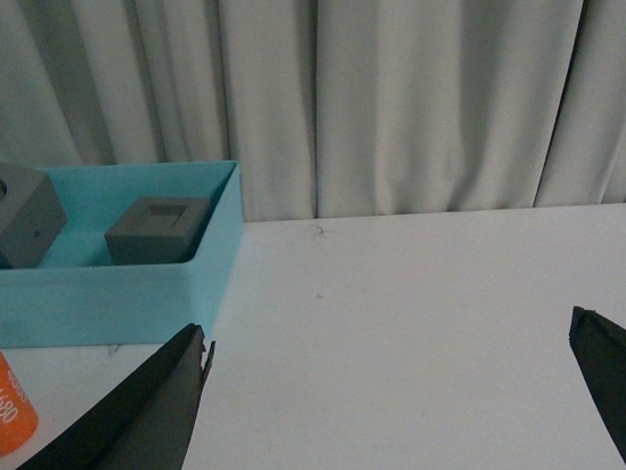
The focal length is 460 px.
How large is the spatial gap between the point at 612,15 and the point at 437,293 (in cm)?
37.6

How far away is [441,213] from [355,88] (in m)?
0.234

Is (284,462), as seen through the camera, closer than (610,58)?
Yes

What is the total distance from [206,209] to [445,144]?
1.071 feet

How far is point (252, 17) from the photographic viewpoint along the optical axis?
0.506 metres

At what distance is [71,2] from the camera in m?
0.497

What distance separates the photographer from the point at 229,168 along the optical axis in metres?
0.604

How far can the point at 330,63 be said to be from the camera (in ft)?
1.725

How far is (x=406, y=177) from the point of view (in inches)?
25.34

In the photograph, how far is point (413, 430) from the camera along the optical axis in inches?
14.71

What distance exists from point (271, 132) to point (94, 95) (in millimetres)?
230

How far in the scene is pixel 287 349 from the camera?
17.99 inches

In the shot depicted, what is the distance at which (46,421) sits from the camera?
0.403 metres

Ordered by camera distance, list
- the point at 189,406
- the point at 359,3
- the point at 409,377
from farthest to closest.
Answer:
the point at 359,3 → the point at 409,377 → the point at 189,406

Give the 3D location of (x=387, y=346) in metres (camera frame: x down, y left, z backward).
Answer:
(0.111, -0.074, -0.454)

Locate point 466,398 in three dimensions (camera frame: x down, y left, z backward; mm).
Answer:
(144, -136, -396)

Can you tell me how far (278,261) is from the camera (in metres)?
0.584

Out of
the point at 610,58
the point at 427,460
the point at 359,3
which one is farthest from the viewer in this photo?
the point at 610,58

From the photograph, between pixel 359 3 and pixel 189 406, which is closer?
pixel 189 406

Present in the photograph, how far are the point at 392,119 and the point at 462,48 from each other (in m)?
0.118

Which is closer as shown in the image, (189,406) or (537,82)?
(189,406)

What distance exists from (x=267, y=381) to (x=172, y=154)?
33.9 cm

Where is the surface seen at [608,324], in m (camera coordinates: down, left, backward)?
(0.018, -0.060, -0.089)
